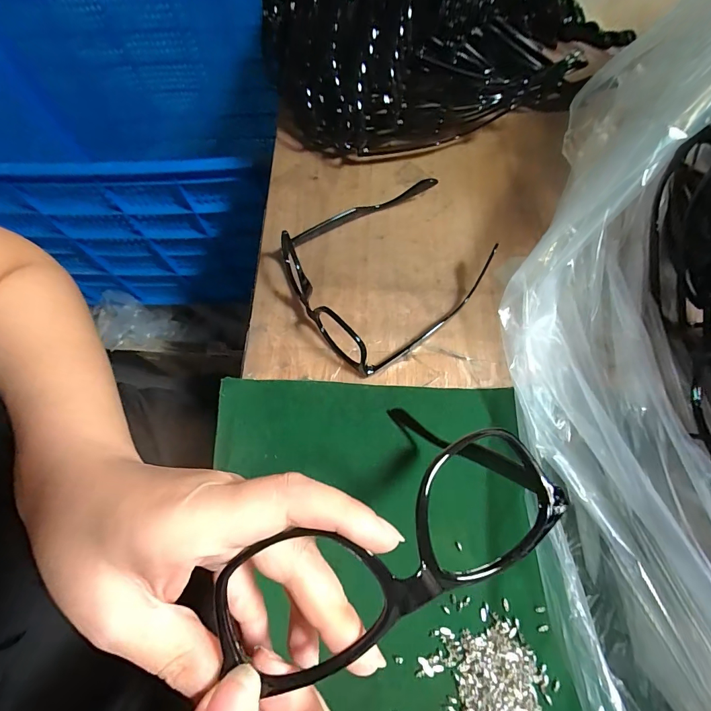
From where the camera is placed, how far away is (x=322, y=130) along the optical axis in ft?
1.22

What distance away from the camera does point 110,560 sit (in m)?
0.13

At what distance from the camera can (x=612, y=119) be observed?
339 millimetres

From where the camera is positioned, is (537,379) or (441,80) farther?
(441,80)

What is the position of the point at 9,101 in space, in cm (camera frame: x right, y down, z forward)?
(-70.3, -51.6, 78.5)

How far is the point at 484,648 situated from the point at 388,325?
232 millimetres

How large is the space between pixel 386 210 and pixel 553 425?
23.9cm

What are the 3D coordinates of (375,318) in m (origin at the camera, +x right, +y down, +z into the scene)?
(0.018, -0.031, 0.332)

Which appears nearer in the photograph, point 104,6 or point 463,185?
point 463,185

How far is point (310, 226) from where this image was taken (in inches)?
14.34

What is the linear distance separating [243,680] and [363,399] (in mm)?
199

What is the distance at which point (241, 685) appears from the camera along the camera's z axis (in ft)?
0.40

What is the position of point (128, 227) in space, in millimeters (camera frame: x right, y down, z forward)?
(-359, -202, 609)

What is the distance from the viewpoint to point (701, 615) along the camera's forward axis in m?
0.22

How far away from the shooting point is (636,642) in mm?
233

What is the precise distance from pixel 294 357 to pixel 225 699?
0.734 feet

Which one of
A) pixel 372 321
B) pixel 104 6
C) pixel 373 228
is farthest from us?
pixel 104 6

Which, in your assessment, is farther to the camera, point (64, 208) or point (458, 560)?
point (64, 208)

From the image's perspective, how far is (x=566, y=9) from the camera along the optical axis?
1.449 feet

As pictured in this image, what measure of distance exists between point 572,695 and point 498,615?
57mm

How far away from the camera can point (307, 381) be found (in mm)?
311

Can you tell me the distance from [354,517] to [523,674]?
20.3cm

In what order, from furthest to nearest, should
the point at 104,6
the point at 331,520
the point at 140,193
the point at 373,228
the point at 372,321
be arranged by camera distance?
the point at 104,6, the point at 140,193, the point at 373,228, the point at 372,321, the point at 331,520
